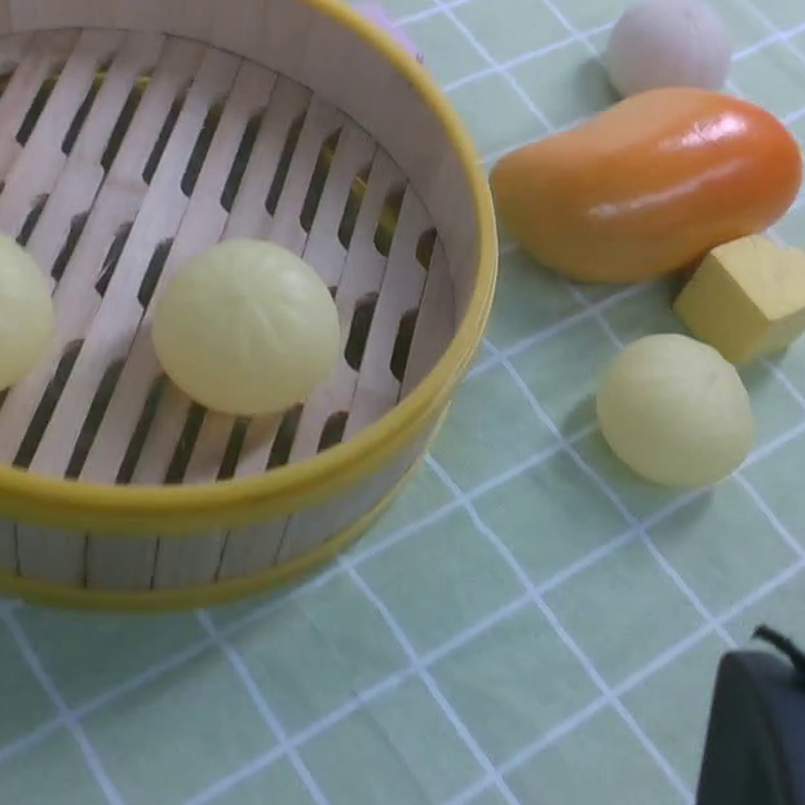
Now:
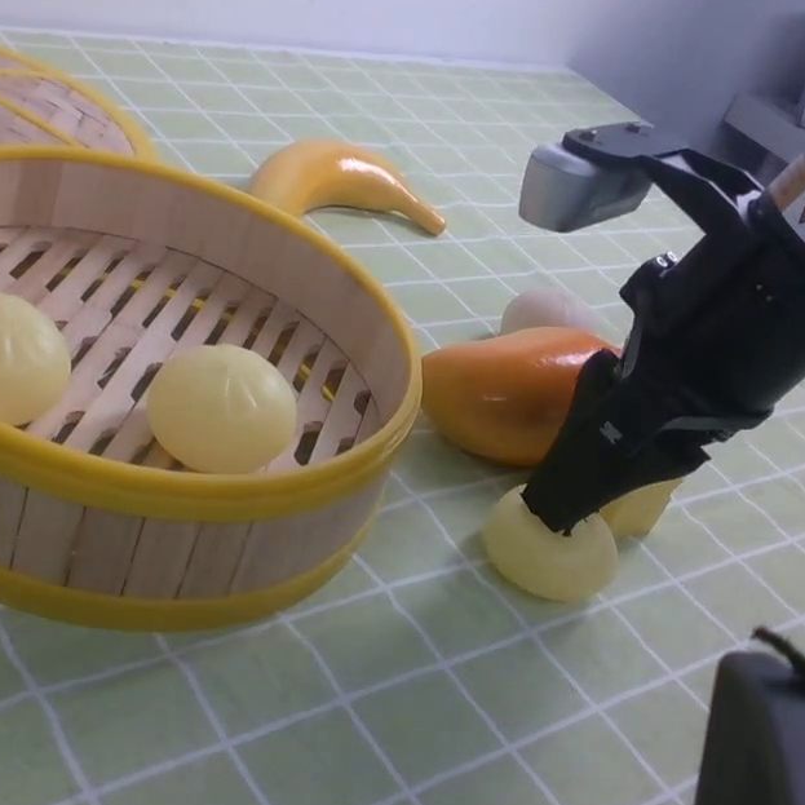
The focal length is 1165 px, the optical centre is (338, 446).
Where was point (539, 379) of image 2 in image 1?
[652, 178]
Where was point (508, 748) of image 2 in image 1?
[608, 696]
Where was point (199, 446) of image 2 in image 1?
[219, 392]
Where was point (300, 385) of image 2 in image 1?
[350, 229]
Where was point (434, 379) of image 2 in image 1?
[515, 194]
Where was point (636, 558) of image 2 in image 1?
[770, 394]
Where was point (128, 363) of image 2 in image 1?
[130, 249]
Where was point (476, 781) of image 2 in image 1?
[570, 745]
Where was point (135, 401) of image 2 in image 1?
[143, 308]
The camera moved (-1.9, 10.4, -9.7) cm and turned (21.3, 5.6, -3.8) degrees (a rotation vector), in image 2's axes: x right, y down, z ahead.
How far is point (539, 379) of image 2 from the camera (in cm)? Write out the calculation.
In image 1: (652, 178)
Lens distortion: small
With the camera's turn undone = (652, 178) rotated by (-21.3, -5.6, 3.8) degrees = (531, 635)
Disparity in y = 635 − 379 = 256 px
Pixels from centre = 635 − 446 = 189 px
Depth = (focal length × move down − pixels from centre × move ahead) ÷ disparity = (1165 × 10.4 − 189 × (-9.7)) ÷ 256 = (12116 − (-1833.3)) ÷ 256 = 13949.3 ÷ 256 = 54.5 cm
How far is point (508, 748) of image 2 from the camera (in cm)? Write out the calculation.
In image 1: (608, 696)
Lens distortion: small
With the camera's turn undone = (608, 696) rotated by (-21.3, -5.6, 3.8) degrees = (489, 1222)
Disparity in y = 1222 − 748 = 474 px
Pixels from centre = 1222 − 446 = 776 px
Depth = (focal length × move down − pixels from centre × move ahead) ÷ disparity = (1165 × 10.4 − 776 × (-9.7)) ÷ 474 = (12116 − (-7527.2)) ÷ 474 = 19643.2 ÷ 474 = 41.4 cm
